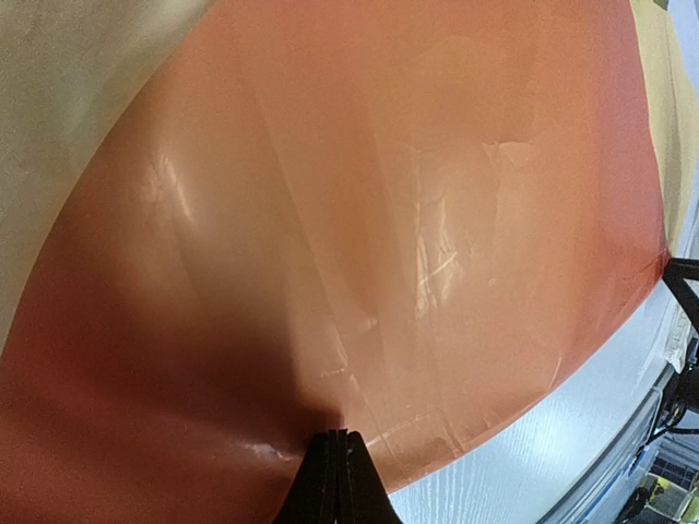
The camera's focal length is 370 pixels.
From the viewpoint of this shot, is pixel (280, 115) under 20 cm away? Return a boolean.
Answer:
True
From where this photo was taken, how far away is pixel (447, 412)? In centimeters, please. Leave out the unit.
Answer:
12.4
How far back from the lens is pixel (514, 324)? In centimeters, please. Leave out the unit.
Answer:
13.4
I want to know how far pixel (246, 478) is from the camera. In centimeters, please. Leave out the unit.
Answer:
9.4
How much is the distance from pixel (581, 289) to pixel (447, 412)? In centimeters, please. Leave out the unit.
Answer:
9.4
Estimate the camera's range to pixel (581, 289). In centimeters, please. Leave out the unit.
Answer:
15.6
